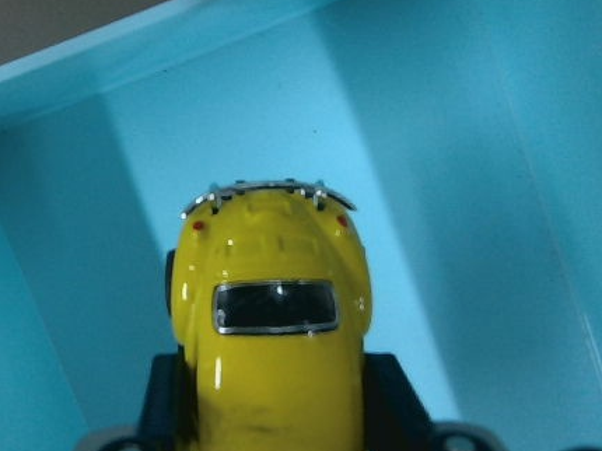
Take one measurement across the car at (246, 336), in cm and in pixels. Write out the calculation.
True span: about 4.3 cm
Opposite edges: (175, 336), (363, 336)
Span in the image = 363 - 175 = 188 px
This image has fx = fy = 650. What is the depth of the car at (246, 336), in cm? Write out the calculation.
Depth = focal length * true span / span in the image = 650 * 4.3 / 188 = 14.9 cm
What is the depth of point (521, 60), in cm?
25.3
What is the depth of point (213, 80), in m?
0.27
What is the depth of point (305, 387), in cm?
13.0
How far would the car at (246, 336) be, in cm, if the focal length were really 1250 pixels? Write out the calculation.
Depth = focal length * true span / span in the image = 1250 * 4.3 / 188 = 28.6 cm
